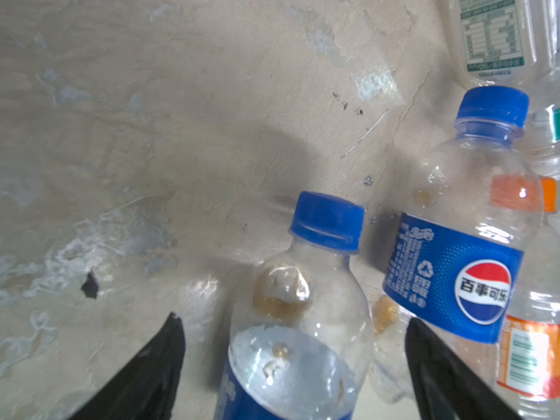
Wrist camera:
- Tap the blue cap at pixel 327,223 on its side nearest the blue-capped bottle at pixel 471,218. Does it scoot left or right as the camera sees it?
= left
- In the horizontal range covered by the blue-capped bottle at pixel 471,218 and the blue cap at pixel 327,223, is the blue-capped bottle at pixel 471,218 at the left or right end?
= right
